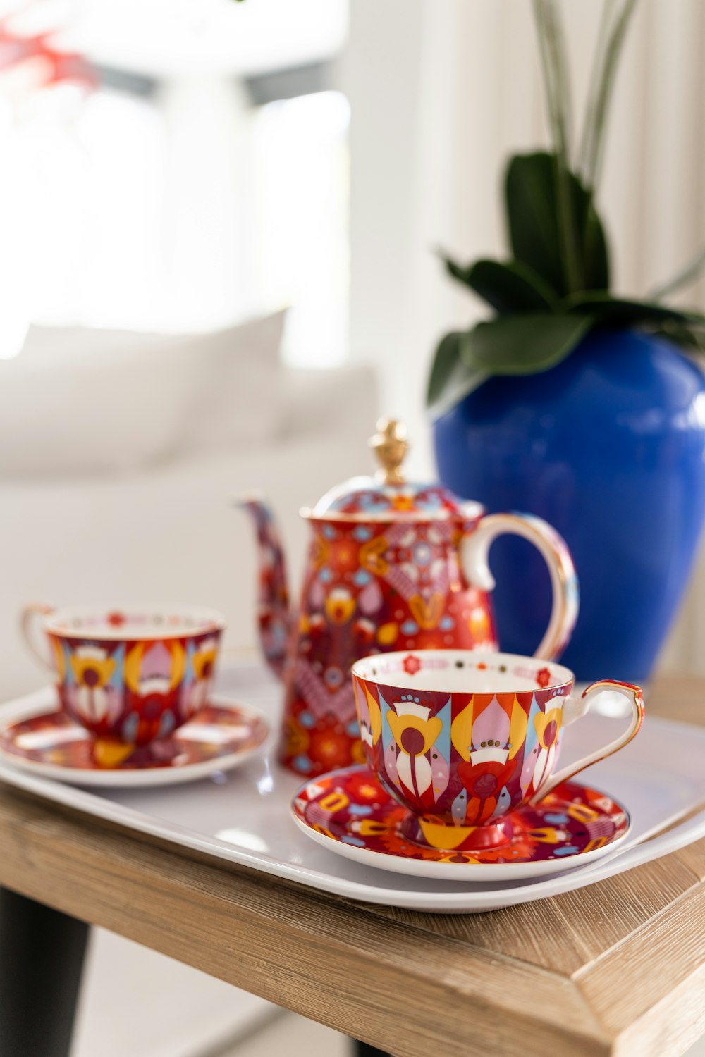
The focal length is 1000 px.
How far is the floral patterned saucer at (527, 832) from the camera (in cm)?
39.9
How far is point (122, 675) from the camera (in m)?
0.500
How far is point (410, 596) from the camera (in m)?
0.529
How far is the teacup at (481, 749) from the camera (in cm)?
37.8
